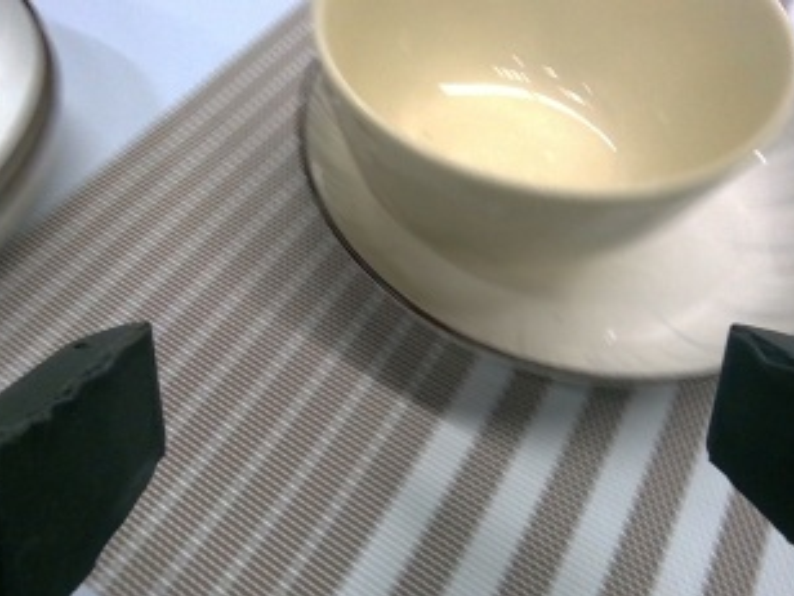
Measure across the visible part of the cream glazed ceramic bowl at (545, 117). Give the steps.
Actual size ≈ 9.1 cm
Edge pixels: (349, 143), (764, 143)
Apparent size = 764 - 349 = 415 px
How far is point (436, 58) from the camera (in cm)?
19.4
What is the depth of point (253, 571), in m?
0.14
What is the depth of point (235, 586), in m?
0.14
